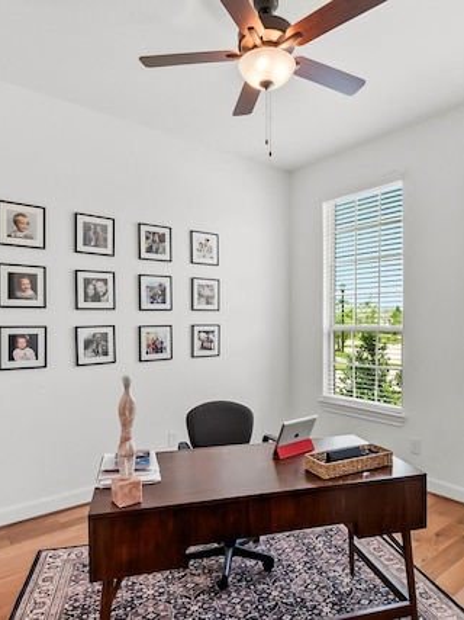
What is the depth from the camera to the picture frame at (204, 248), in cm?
405.9
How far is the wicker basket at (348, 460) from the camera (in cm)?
197.1
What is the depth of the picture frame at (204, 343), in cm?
405.1
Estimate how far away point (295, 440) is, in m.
2.207
